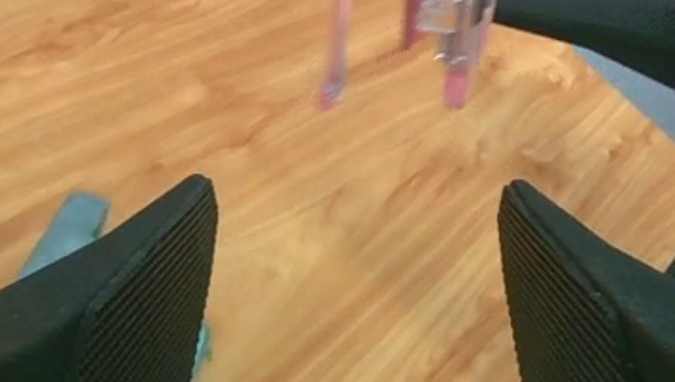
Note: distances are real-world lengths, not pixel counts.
The distance separating the spot at (270,119) and the spot at (371,371) is roughly 176 millimetres.
The distance separating the spot at (299,275) and the spot at (526,272) is roughly 359 millimetres.
The distance separating the spot at (442,377) and the spot at (318,274) is roughly 91 millimetres.
The camera is separated from the spot at (270,119) by 541 millimetres.
